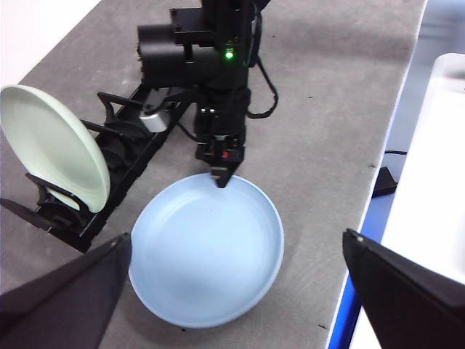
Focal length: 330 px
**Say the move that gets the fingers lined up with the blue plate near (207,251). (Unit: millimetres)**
Left: 40 millimetres / down: 174 millimetres.

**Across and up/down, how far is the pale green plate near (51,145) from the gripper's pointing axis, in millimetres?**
Left: 267 millimetres / down: 55 millimetres.

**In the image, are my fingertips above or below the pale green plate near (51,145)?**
Below.

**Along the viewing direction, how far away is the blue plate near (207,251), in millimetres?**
434 millimetres.

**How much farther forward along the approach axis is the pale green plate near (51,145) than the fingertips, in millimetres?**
343 millimetres.

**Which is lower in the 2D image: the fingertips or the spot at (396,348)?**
The spot at (396,348).

